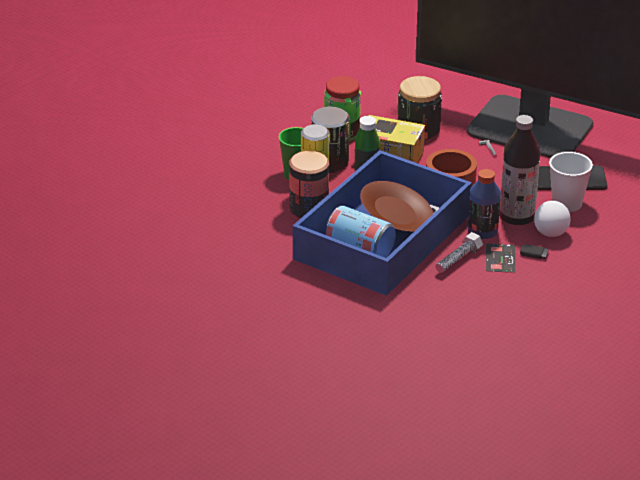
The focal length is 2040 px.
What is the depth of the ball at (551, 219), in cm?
374.0
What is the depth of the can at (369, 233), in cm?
369.0
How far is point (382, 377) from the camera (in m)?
3.447
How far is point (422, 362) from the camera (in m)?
3.480
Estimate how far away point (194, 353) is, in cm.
349.6
